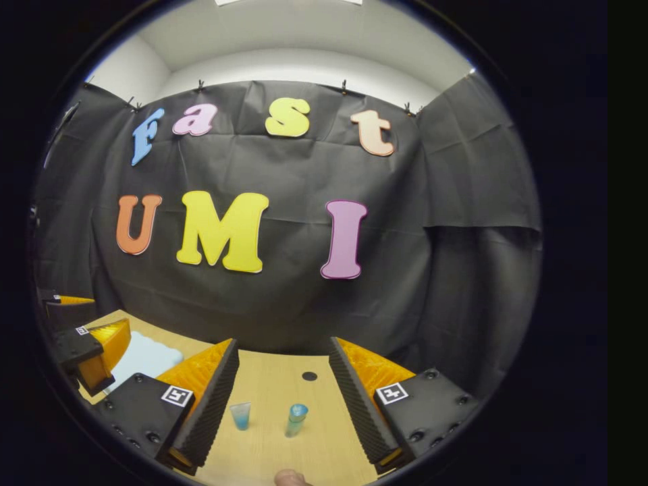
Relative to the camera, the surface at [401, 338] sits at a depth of 843 mm.
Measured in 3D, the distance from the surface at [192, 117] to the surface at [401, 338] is 1536 mm.
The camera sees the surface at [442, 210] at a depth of 833 mm.
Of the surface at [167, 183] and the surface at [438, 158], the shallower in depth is the surface at [167, 183].
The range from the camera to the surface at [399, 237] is 865 mm.
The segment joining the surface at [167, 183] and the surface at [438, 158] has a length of 1255 mm.
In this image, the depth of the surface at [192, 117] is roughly 702 mm.
